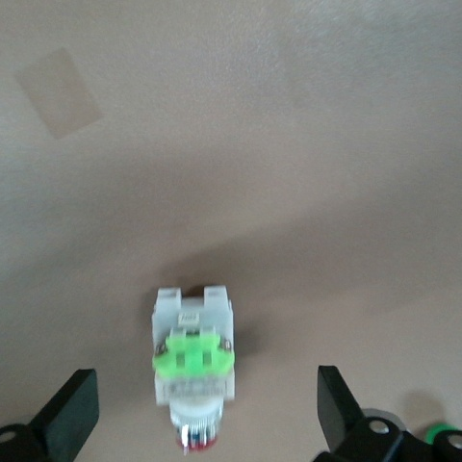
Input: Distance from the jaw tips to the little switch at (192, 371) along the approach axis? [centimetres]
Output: 0.7 centimetres
